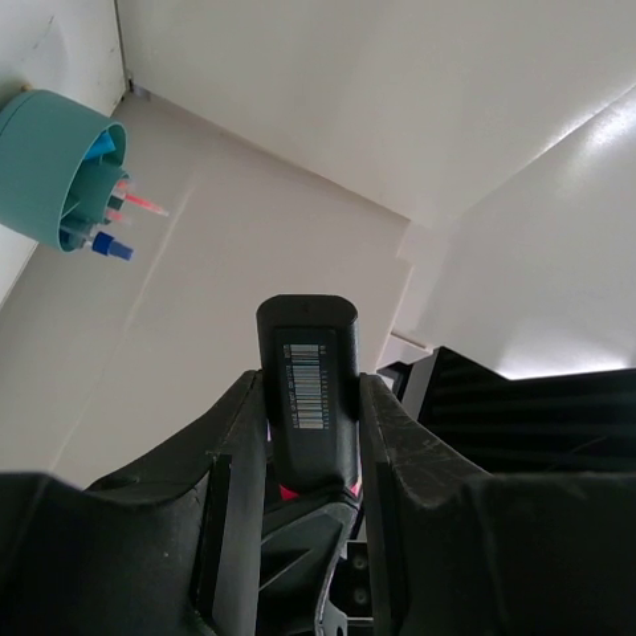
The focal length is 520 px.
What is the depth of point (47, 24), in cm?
50.5
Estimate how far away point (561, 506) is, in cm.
3.3
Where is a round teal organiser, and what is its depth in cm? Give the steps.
Position in the image: (40, 184)
Edges: (16, 231), (79, 105)
Size in the image = sqrt((79 - 16)^2 + (231 - 105)^2) = 141 px
Real size ≈ 13.7 cm
Distance = focal length * real size / size in the image = 520 * 13.7 / 141 = 50.5 cm
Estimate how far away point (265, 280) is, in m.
0.869
